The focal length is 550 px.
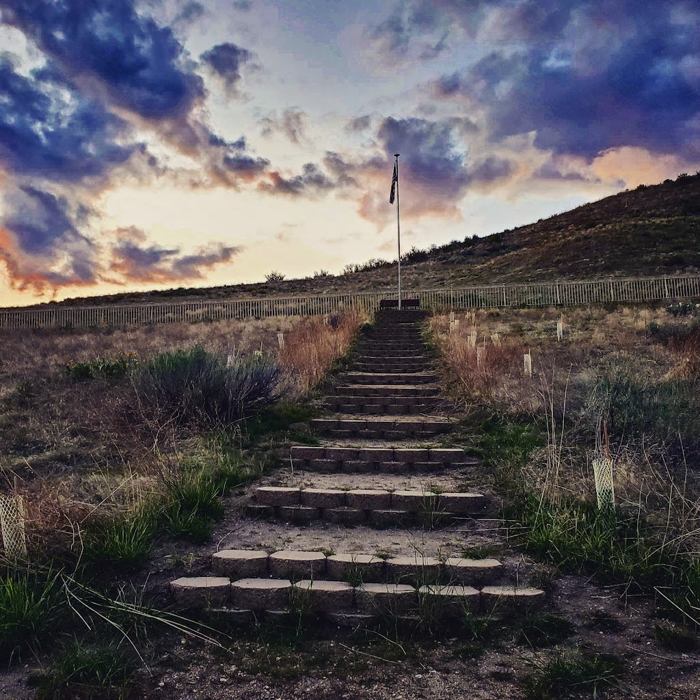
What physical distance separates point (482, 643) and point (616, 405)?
4229mm

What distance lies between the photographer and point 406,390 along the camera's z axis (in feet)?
31.6

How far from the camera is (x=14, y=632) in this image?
9.62ft

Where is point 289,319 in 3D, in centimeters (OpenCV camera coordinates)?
(-245, -123, 2230)

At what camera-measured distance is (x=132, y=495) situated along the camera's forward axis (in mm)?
4559

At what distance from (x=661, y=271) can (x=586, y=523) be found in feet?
98.7

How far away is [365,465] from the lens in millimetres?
6102

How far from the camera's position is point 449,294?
90.3ft

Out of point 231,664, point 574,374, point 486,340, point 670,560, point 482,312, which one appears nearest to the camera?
point 231,664

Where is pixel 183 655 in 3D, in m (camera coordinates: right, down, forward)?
(-0.89, 1.63, 2.93)

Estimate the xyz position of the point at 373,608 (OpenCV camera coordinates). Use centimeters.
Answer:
(14, 153, 326)

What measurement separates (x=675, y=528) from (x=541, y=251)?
37.0 m

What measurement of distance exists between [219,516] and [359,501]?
1208mm

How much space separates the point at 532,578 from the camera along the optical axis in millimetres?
3588

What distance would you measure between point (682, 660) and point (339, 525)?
2585 mm

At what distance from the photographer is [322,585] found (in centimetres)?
342

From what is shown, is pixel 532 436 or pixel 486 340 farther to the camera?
pixel 486 340

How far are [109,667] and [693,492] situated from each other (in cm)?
433

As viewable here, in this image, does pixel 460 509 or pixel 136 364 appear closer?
pixel 460 509

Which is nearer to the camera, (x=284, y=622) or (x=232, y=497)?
(x=284, y=622)

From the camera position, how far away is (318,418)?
8180 mm

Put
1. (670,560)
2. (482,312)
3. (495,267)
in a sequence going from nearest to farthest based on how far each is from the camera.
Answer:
(670,560)
(482,312)
(495,267)

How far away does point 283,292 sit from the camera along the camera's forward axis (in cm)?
3606
